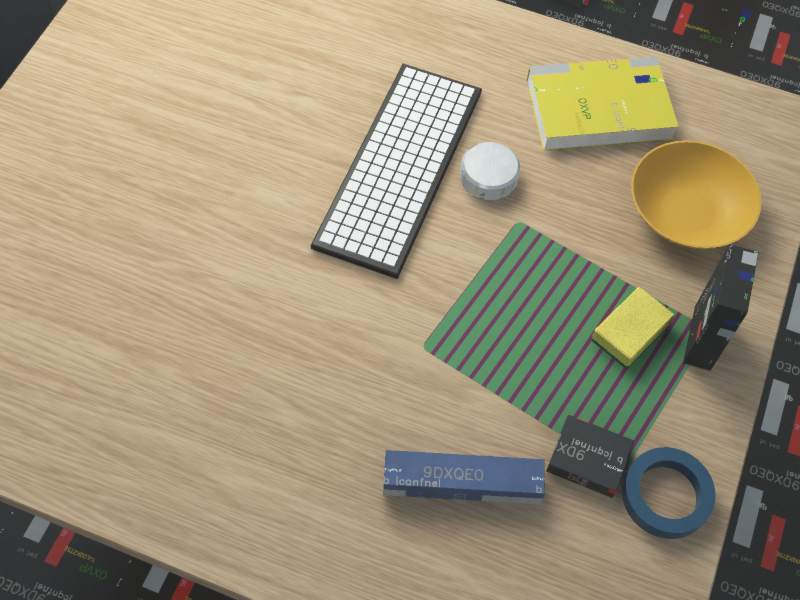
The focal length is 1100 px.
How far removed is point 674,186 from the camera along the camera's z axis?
1616mm

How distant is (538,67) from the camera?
5.521 ft

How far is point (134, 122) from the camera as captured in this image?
1.65 metres

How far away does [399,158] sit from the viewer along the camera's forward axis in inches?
63.34

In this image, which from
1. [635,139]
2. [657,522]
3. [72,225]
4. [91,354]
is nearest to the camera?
[657,522]

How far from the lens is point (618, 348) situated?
1.45m

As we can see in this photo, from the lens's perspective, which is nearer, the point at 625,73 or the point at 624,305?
the point at 624,305

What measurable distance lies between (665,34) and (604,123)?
132.5 centimetres

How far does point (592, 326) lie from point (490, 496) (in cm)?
29.2

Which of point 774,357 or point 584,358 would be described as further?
point 774,357

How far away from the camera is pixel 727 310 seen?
134.2 centimetres

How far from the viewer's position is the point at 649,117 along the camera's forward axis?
1643mm

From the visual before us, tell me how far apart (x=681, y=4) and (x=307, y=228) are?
1.72 meters

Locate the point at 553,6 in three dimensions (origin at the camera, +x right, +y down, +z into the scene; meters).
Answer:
(0.398, -0.762, 2.868)

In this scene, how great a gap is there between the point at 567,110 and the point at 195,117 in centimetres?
55.6

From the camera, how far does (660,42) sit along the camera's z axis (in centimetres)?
281.9

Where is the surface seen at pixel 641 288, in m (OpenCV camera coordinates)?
(0.328, -0.016, 1.500)
